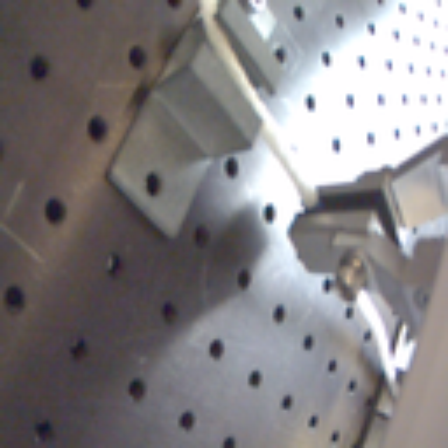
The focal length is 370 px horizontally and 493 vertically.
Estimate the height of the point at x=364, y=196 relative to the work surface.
Its height is 5 centimeters.

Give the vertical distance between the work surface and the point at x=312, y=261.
Its height is 3 centimeters.

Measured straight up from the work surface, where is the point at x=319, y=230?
It's 3 centimeters up.

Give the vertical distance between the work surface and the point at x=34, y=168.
It's 0 centimeters up.

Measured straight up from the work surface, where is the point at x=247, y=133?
Its height is 3 centimeters.

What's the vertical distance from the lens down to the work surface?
The camera is at 12 centimeters.

